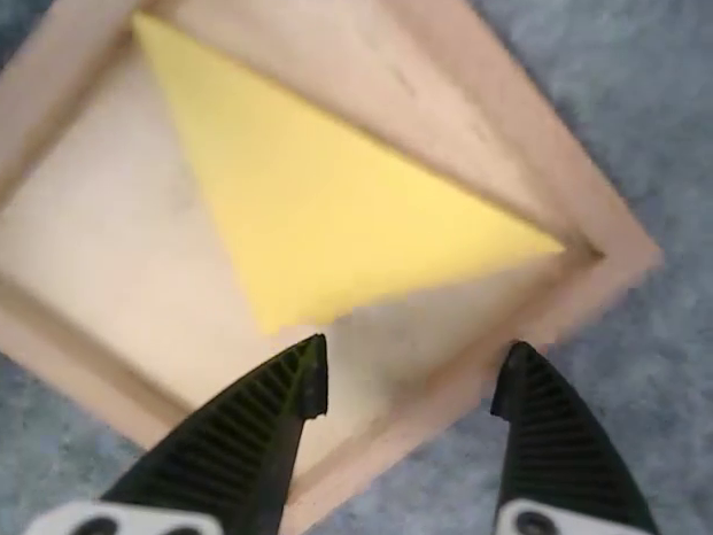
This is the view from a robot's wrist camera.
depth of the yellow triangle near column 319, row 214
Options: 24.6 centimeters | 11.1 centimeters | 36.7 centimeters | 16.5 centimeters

11.1 centimeters

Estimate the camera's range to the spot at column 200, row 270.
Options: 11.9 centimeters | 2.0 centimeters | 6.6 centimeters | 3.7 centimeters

11.9 centimeters

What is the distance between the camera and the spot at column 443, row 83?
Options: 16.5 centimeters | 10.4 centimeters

10.4 centimeters

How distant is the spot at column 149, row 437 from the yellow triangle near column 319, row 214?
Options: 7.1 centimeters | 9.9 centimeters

7.1 centimeters

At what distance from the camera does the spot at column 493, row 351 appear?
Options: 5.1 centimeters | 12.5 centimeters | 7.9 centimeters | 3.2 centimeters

12.5 centimeters

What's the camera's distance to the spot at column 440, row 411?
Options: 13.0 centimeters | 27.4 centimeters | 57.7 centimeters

13.0 centimeters

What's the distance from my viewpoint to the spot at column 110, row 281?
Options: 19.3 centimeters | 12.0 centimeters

12.0 centimeters

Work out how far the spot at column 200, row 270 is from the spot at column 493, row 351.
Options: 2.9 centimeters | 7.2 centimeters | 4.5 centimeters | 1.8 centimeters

7.2 centimeters

